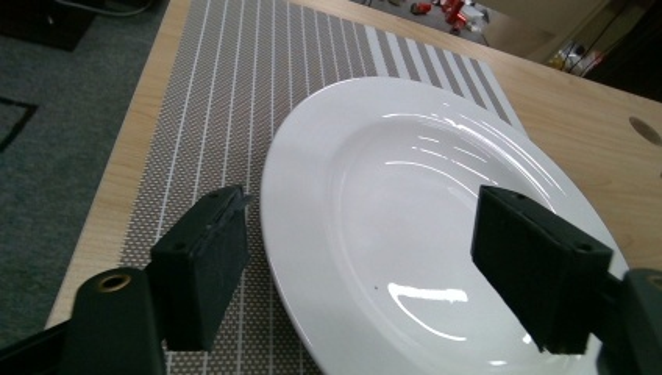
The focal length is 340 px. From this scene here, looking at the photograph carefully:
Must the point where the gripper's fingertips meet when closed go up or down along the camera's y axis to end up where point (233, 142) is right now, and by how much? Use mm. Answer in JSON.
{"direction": "up", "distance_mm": 33}

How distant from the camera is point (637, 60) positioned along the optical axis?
123.4cm

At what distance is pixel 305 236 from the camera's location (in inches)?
5.37

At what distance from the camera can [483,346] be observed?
0.17m

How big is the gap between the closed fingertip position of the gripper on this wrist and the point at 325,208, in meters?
0.04

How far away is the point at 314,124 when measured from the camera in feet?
0.57

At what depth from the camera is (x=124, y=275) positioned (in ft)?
0.20

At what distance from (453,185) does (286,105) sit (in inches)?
4.87

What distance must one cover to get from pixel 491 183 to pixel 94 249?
224mm

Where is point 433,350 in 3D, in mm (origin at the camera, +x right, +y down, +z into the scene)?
(47, 75, 156)

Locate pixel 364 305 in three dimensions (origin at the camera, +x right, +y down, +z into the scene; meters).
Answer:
(0.013, 0.047, 0.136)

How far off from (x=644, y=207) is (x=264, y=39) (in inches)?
14.58

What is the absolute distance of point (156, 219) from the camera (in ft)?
0.50

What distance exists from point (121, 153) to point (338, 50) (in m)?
0.19

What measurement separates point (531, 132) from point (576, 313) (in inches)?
11.81

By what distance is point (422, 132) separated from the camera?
0.22 m

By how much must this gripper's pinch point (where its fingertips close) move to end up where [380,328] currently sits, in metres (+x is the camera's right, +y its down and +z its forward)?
(0.010, 0.048, 0.019)

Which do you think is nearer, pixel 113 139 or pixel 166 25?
pixel 166 25

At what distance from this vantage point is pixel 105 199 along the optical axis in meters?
0.15

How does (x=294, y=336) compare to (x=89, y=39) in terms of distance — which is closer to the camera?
(x=294, y=336)

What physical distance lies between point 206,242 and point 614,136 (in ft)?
1.55

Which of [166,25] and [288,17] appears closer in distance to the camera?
[166,25]

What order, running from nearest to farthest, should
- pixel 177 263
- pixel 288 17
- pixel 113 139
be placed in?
pixel 177 263 < pixel 288 17 < pixel 113 139

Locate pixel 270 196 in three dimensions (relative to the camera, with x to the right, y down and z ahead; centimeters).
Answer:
(-2.4, 0.3, 13.8)

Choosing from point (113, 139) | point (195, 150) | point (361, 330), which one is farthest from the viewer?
point (113, 139)

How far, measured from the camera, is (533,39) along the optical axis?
2.02m

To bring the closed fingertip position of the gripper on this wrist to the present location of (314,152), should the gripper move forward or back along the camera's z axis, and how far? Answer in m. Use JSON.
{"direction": "forward", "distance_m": 0.052}
